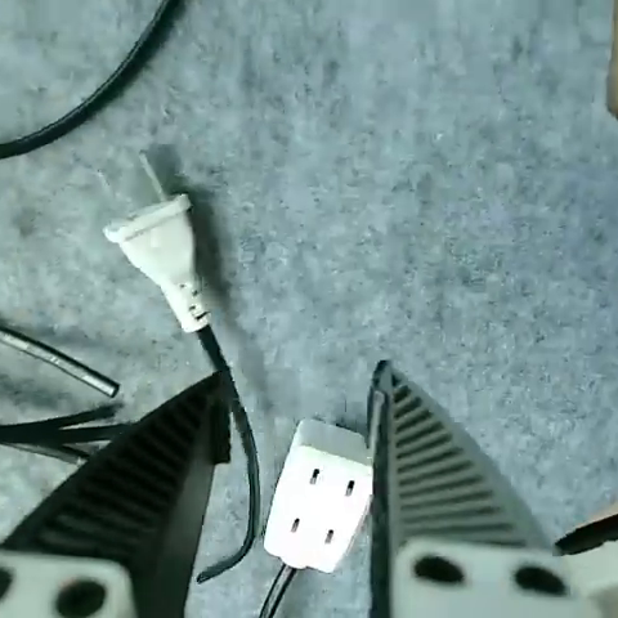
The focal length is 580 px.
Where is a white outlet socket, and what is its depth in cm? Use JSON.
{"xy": [318, 509], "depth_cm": 19.1}
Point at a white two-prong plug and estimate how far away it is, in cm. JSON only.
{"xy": [159, 249], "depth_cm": 16.4}
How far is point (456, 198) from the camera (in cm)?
16.4
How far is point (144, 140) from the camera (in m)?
0.160
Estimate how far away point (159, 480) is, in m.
0.096
